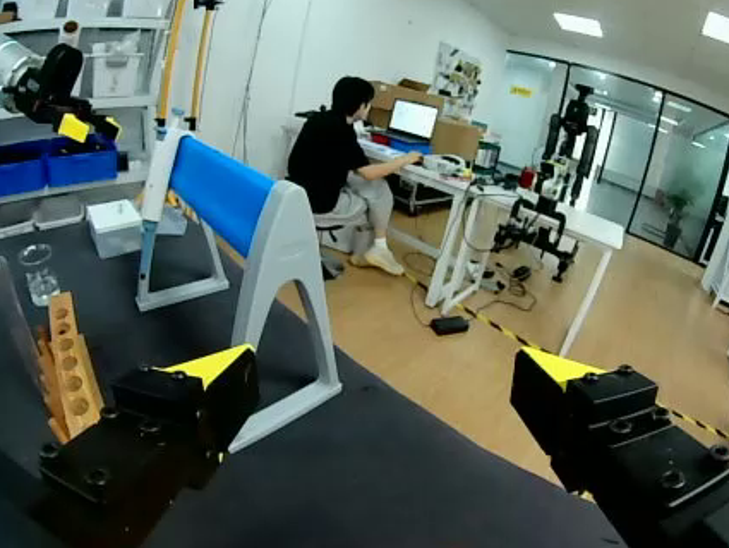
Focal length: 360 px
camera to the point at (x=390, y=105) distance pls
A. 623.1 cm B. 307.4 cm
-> B
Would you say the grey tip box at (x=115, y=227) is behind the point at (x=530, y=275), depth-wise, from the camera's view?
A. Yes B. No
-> B
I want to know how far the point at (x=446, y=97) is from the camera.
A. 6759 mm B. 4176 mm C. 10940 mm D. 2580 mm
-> B
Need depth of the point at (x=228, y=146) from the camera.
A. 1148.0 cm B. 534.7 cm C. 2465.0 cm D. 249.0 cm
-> D
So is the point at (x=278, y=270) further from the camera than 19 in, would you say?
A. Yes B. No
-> B
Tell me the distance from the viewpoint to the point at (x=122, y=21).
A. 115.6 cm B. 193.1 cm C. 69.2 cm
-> A
